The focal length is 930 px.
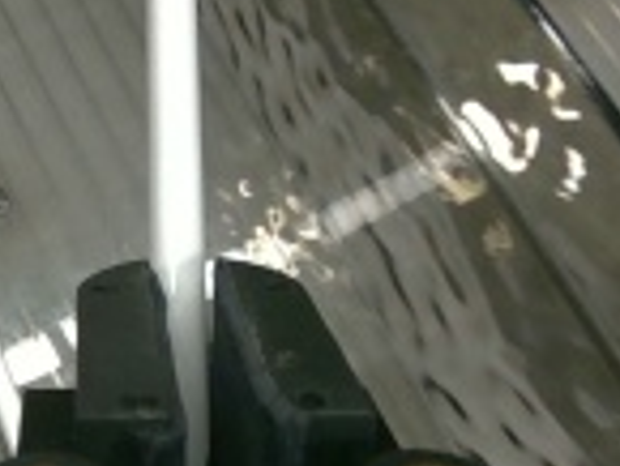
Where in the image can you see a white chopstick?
[173,19]

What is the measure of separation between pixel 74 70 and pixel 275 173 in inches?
2.41

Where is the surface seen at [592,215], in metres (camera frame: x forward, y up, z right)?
(0.202, 0.003, 0.054)

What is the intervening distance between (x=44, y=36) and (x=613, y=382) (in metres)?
0.166

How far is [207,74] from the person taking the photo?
0.843 feet

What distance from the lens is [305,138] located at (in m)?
0.248

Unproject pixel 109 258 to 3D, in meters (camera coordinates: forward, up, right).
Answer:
(0.231, -0.006, -0.051)

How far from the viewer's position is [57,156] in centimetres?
23.8

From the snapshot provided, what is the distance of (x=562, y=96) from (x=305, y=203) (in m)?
0.076

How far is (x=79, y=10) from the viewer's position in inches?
10.04

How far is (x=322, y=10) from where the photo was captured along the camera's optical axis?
0.717 feet

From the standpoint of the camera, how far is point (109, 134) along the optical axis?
0.800ft

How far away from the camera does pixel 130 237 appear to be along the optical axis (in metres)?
0.235

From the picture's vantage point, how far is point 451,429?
0.236 metres

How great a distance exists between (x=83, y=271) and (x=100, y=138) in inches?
1.47
